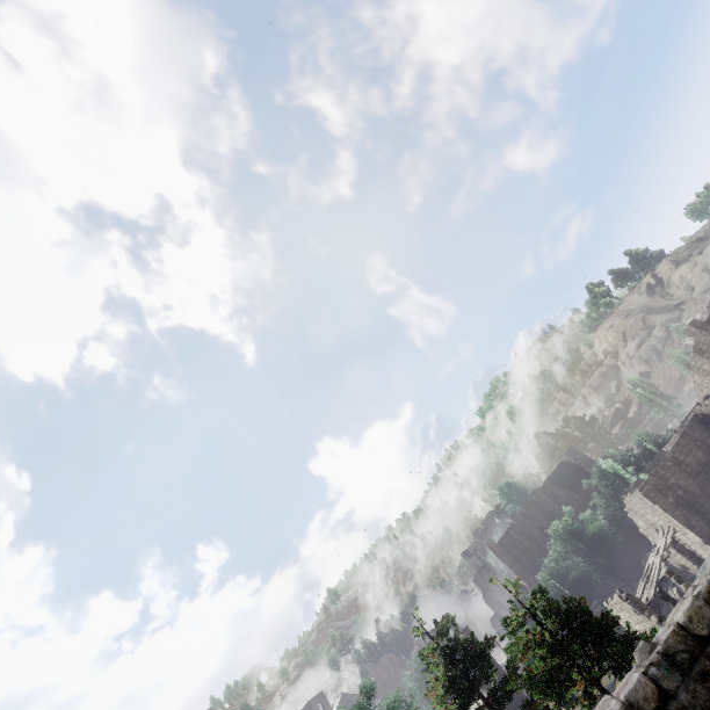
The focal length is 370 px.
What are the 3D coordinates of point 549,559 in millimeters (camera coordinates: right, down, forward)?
(22379, 23445, 42369)

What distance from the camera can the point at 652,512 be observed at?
29.7m

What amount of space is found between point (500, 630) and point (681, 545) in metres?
60.2

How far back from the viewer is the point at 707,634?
21.2 ft

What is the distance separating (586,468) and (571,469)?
4.92 metres

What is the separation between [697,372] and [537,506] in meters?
25.0

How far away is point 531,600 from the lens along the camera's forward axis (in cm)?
1314

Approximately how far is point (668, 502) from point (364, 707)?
29.9 m

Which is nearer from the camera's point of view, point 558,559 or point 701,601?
point 701,601

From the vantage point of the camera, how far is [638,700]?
6.21 meters

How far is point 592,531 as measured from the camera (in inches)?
1584

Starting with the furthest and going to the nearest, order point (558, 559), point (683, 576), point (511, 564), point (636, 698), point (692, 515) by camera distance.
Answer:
point (511, 564), point (558, 559), point (683, 576), point (692, 515), point (636, 698)

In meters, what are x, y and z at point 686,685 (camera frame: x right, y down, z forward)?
(5.59, 5.55, 6.21)

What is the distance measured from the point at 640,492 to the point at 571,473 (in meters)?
33.3

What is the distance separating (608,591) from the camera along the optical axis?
146 feet

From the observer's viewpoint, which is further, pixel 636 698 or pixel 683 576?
pixel 683 576

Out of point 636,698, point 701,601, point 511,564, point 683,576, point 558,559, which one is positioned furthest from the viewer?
point 511,564

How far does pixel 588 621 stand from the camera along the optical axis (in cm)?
1243

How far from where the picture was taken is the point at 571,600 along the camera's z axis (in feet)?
44.4

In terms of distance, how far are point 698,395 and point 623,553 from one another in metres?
21.3

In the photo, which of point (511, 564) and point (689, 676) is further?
point (511, 564)

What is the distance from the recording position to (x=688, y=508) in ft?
94.0

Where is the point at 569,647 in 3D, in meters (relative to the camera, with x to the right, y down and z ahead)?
(6.86, 9.33, 11.80)
